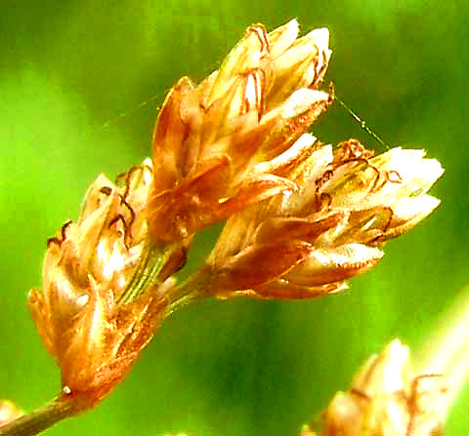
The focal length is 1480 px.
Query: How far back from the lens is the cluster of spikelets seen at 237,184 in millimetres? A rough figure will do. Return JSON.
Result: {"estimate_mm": 39}
